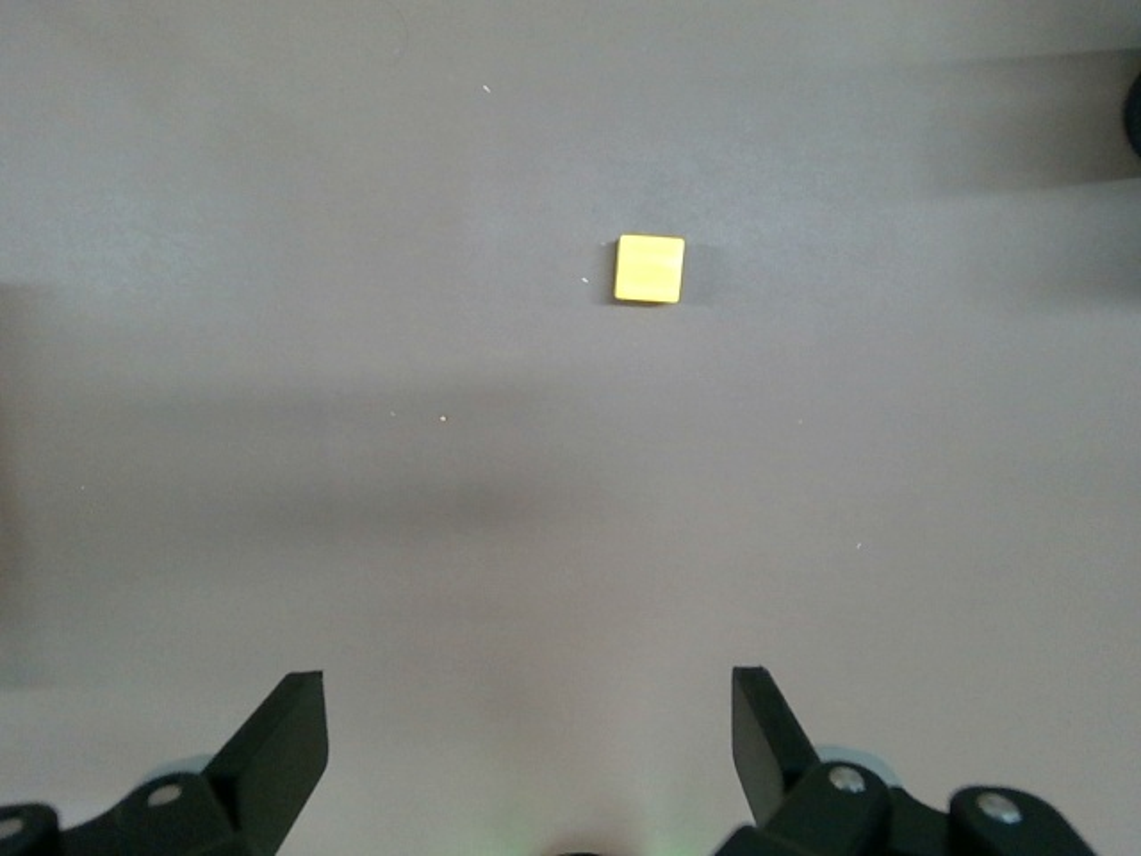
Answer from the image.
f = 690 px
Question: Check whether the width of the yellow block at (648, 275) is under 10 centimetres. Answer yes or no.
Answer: Yes.

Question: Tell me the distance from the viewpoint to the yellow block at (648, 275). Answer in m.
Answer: 0.539 metres.

